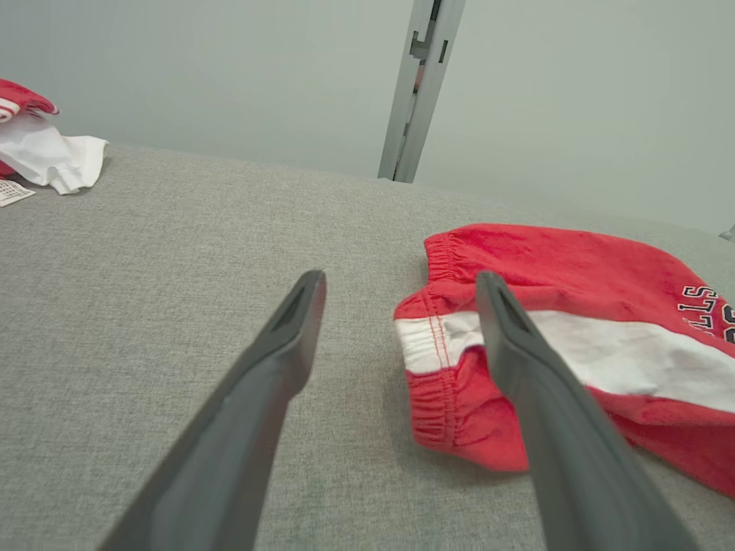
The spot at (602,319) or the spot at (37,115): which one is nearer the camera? The spot at (602,319).
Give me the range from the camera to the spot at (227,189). About 33 centimetres.
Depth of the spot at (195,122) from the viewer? About 63 centimetres.
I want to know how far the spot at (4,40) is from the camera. About 52 centimetres.
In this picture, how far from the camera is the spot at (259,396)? About 7 centimetres.
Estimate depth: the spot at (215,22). About 54 centimetres.
